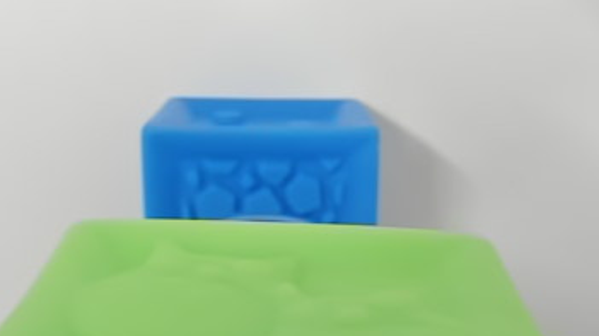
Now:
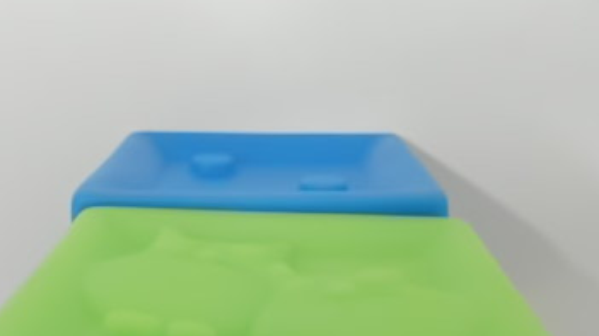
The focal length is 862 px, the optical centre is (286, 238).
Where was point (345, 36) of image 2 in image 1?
[321, 29]
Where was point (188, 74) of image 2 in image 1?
[210, 56]
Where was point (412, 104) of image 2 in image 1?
[368, 78]
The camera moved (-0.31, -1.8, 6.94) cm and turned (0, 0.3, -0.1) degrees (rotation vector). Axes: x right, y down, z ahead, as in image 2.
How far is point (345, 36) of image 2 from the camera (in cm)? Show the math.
Match in image 1: (321, 29)
Lens distortion: small
With the camera's turn undone = (321, 29) rotated by (0, -0.3, 0.1) degrees = (317, 29)
Parallax in x = 317 - 345 = -28 px
Pixels from centre = 317 - 286 = 31 px
Depth = (focal length * move right - pixels from centre * move ahead) / parallax = (862 * (-0.31) - 31 * 6.94) / (-28) = (-267.22 - 215.14) / (-28) = -482.36 / (-28) = 17.2 cm
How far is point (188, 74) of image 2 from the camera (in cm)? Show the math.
Match in image 1: (210, 56)
Lens distortion: small
With the camera's turn undone = (210, 56) rotated by (0, -0.3, 0.1) degrees = (206, 56)
Parallax in x = 206 - 188 = 18 px
Pixels from centre = 206 - 286 = -80 px
Depth = (focal length * move right - pixels from centre * move ahead) / parallax = (862 * (-0.31) - (-80) * 6.94) / 18 = (-267.22 - (-555.2)) / 18 = 287.98 / 18 = 16.0 cm
